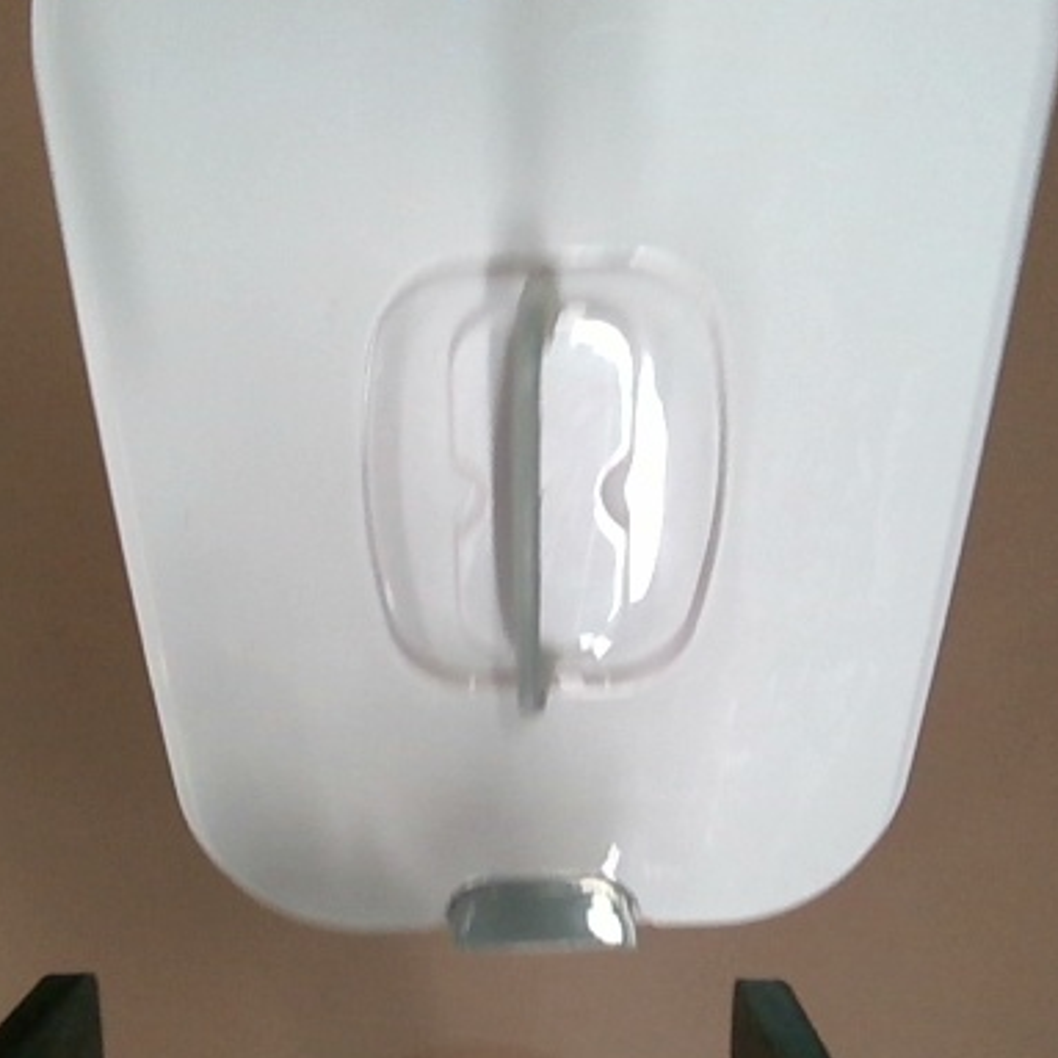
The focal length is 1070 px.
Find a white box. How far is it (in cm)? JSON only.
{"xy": [283, 374], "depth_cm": 27.8}
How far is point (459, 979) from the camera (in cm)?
57.9
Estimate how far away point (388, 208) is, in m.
0.254
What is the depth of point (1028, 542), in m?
0.457
